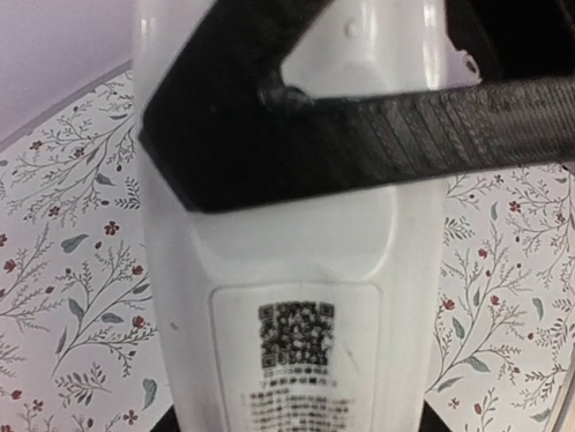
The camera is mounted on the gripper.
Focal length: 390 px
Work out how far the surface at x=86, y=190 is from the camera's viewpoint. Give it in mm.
Approximately 415 mm
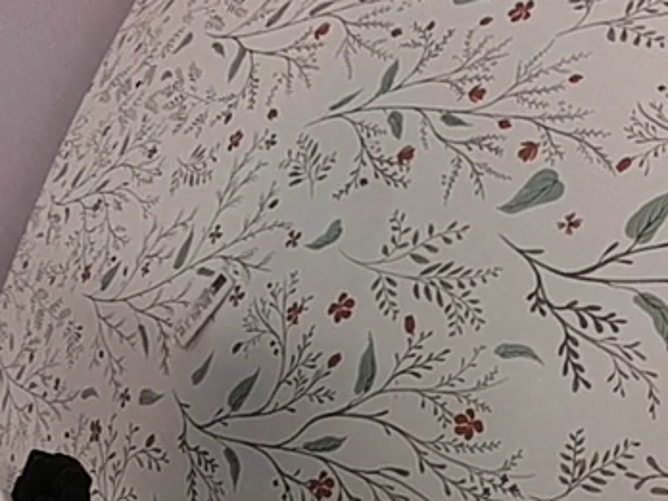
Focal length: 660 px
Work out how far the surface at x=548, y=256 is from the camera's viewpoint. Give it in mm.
Approximately 286 mm
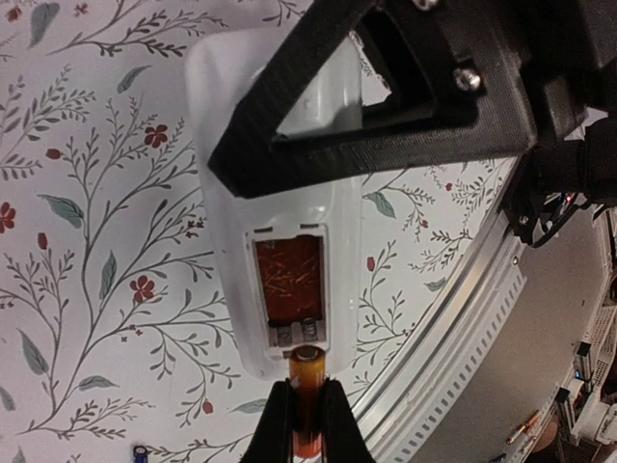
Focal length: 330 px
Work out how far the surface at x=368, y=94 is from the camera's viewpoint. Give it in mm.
Approximately 227 mm
